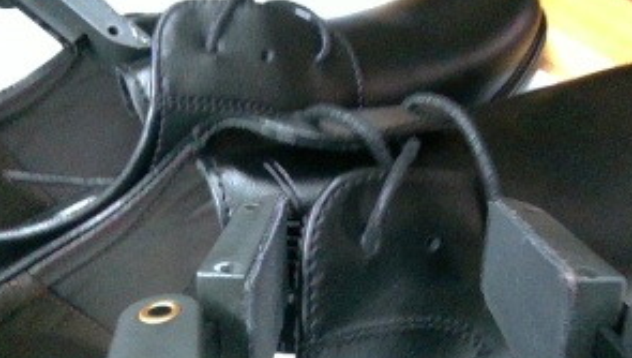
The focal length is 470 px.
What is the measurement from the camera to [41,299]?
0.426 ft

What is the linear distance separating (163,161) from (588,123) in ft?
0.45

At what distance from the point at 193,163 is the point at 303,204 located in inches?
2.11

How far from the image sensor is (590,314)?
0.213ft

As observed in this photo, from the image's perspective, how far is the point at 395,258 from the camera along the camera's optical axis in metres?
0.11

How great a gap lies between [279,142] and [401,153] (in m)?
0.03

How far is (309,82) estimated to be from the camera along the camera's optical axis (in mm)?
152

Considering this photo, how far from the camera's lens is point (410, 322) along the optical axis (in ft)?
0.37

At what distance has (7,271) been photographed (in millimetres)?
126

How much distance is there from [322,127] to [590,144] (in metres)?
0.09

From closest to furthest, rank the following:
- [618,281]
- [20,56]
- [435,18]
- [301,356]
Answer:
[618,281] < [301,356] < [435,18] < [20,56]

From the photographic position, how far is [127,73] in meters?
0.15

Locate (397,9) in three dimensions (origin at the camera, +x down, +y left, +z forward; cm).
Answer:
(-7.5, -3.6, 20.7)

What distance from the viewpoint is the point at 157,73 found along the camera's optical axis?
0.431 ft

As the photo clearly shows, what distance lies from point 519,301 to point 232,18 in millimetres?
111

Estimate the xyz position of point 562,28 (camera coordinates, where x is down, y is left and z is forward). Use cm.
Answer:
(-8.4, -13.8, 25.5)

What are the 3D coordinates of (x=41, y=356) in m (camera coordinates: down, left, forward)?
(0.049, 0.075, 0.129)

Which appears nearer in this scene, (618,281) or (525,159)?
(618,281)

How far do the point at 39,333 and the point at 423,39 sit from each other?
0.558 ft

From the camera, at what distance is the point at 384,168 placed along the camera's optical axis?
0.369 feet

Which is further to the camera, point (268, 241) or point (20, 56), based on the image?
point (20, 56)

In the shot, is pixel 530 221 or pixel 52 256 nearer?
pixel 530 221

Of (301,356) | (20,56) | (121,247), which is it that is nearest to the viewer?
(301,356)
